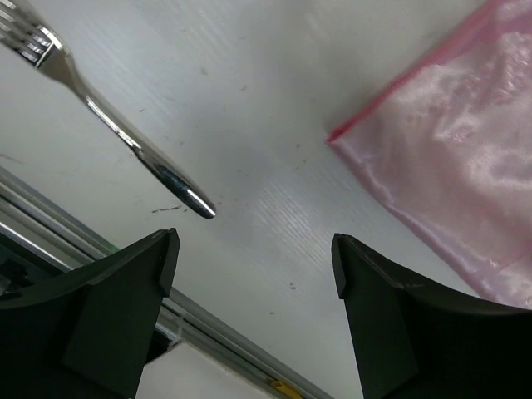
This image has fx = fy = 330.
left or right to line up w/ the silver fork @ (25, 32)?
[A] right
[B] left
B
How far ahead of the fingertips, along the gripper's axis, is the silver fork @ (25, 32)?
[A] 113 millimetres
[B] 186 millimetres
A
